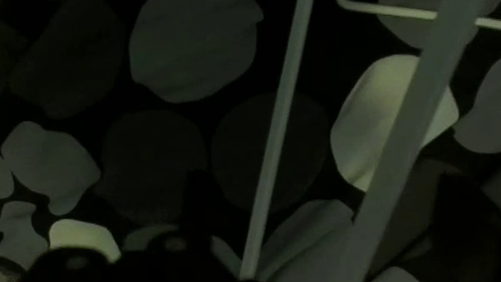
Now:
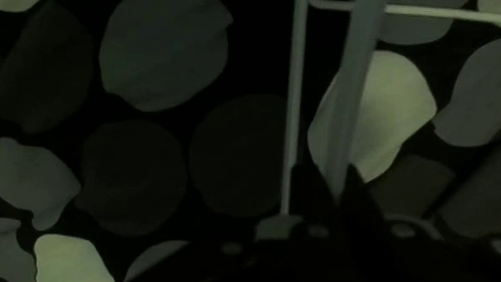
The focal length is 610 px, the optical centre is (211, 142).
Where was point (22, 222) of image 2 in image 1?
[37, 206]
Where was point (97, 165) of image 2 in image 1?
[119, 154]
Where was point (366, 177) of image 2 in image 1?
[385, 178]
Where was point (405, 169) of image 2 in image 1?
[424, 173]
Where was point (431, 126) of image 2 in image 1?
[452, 131]
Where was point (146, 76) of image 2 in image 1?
[174, 67]
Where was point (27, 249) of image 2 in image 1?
[42, 233]
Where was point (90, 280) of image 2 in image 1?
hidden
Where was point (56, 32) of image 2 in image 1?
[87, 20]
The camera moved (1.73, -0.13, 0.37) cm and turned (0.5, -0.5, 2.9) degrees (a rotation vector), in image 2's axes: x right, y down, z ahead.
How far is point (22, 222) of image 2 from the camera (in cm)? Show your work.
In image 1: (37, 206)
Lens distortion: small
With the camera's turn undone = (37, 206) rotated by (-0.5, 0.5, -2.9) degrees = (46, 220)
Disparity in x = 46 - 22 = 24 px
Pixels from centre = 46 - 211 = -165 px
Depth = (focal length × move right - pixels from centre × move ahead) / disparity = (610 × 1.73 - (-165) × 0.37) / 24 = (1055.3 - (-61.05)) / 24 = 1116.35 / 24 = 46.5 cm
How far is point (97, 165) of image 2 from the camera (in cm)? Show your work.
In image 1: (119, 154)
Lens distortion: small
With the camera's turn undone = (119, 154) rotated by (-0.5, 0.5, -2.9) degrees = (125, 164)
Disparity in x = 125 - 97 = 28 px
Pixels from centre = 125 - 211 = -86 px
Depth = (focal length × move right - pixels from centre × move ahead) / disparity = (610 × 1.73 - (-86) × 0.37) / 28 = (1055.3 - (-31.82)) / 28 = 1087.12 / 28 = 38.8 cm
